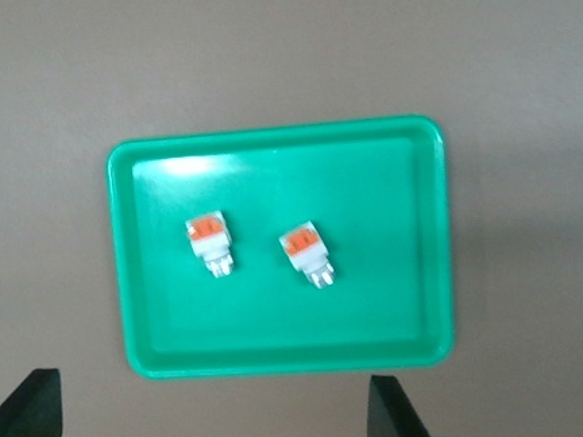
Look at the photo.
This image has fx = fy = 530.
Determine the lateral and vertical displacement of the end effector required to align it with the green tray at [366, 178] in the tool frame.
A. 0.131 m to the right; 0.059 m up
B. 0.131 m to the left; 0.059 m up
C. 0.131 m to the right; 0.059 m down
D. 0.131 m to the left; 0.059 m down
A
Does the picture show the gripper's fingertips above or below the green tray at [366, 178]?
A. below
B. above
A
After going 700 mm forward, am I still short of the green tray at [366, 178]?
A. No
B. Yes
A
